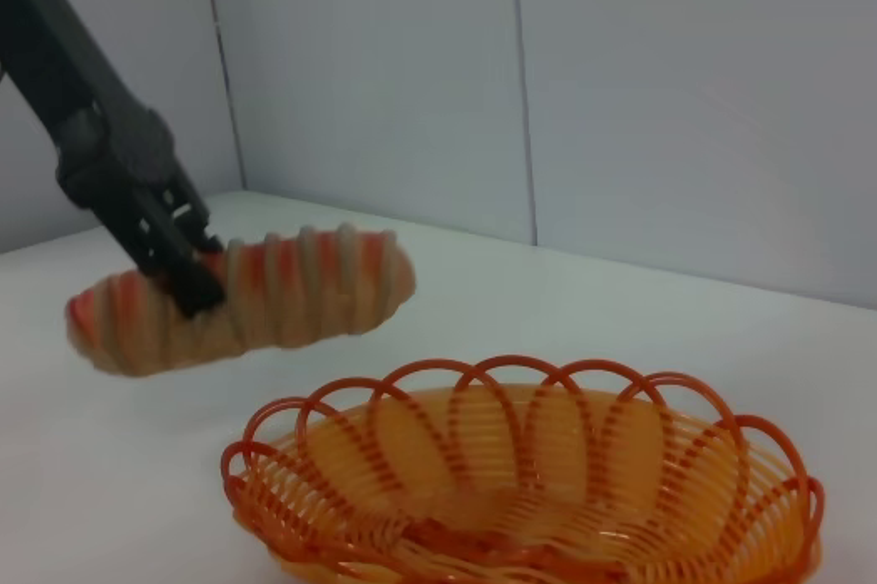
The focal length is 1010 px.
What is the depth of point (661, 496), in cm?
34.8
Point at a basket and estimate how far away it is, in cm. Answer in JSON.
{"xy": [529, 511], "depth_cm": 36.5}
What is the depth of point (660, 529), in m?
0.341
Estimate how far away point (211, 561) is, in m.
0.376
